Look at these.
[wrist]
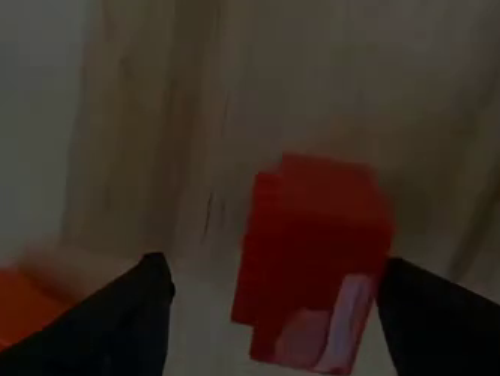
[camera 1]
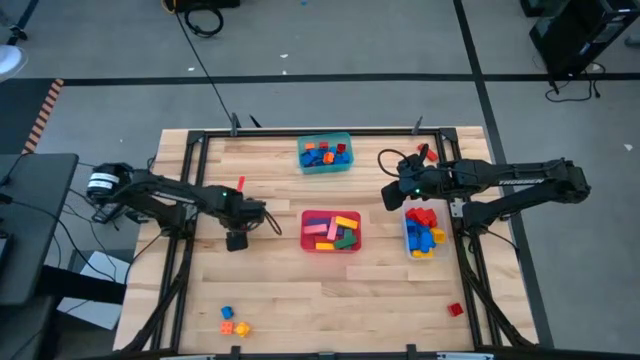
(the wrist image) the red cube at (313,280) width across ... 25 mm
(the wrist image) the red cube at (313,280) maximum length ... 43 mm
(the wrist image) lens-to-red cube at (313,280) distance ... 87 mm
